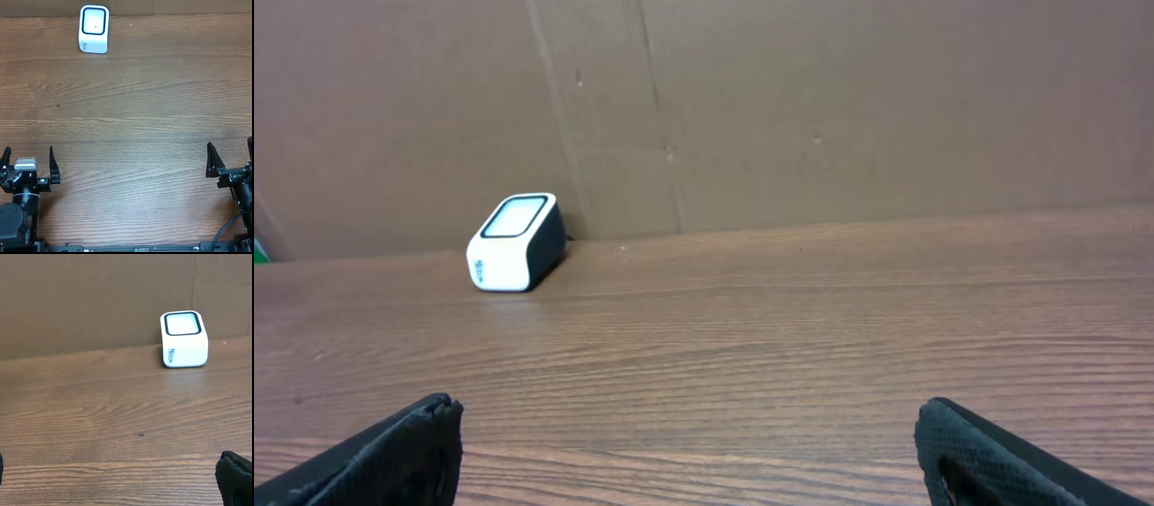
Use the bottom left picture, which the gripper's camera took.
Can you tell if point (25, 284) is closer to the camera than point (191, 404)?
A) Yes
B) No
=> B)
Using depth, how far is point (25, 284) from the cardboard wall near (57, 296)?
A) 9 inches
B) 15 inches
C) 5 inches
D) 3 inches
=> D)
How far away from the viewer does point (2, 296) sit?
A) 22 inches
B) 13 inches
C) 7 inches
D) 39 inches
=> A)
